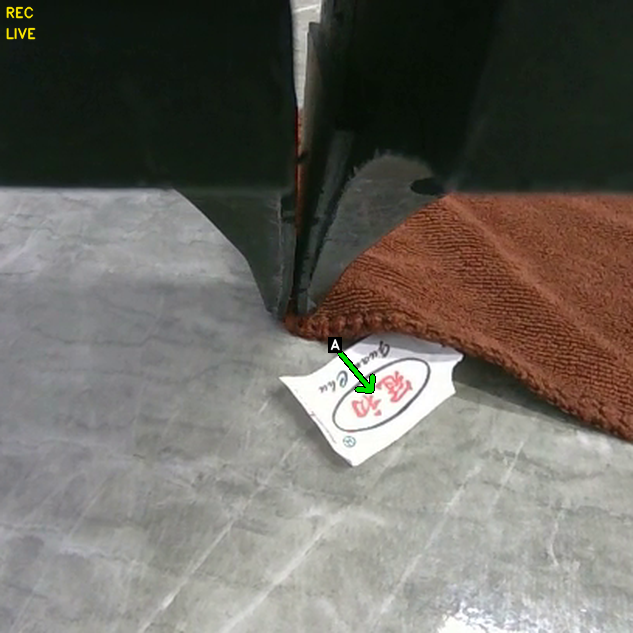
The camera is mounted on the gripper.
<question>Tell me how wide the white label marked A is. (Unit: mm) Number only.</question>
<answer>24</answer>
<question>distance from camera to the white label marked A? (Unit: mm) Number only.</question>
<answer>134</answer>
